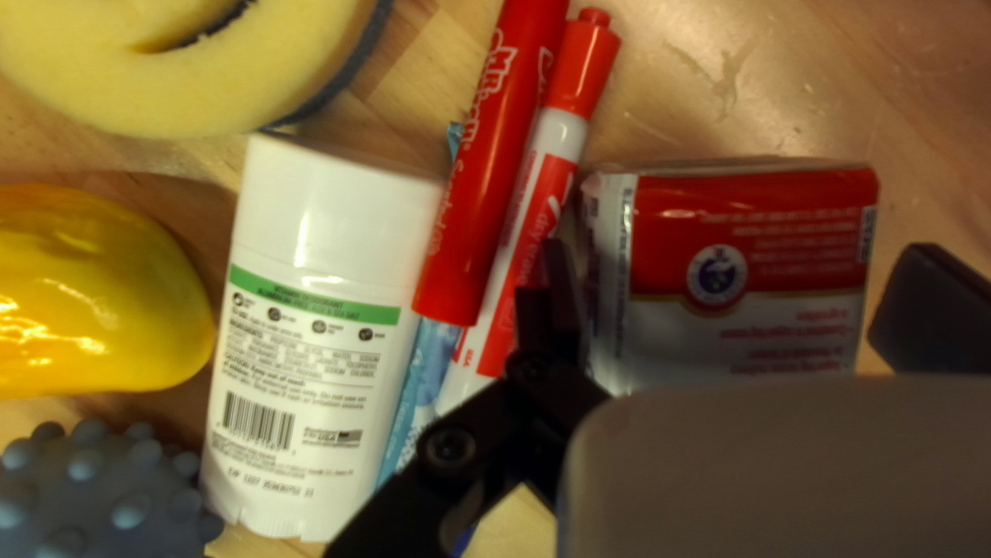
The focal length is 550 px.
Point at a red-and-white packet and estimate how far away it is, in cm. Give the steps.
Pixel: (733, 258)
Opposite edges: (590, 281), (867, 266)
Apparent size = sqrt((867 - 590)^2 + (281 - 266)^2) = 277 px
Real size ≈ 6.7 cm
Depth = focal length * real size / apparent size = 550 * 6.7 / 277 = 13.3 cm
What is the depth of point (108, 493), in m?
0.142
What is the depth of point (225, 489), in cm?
16.2
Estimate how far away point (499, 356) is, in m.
0.154
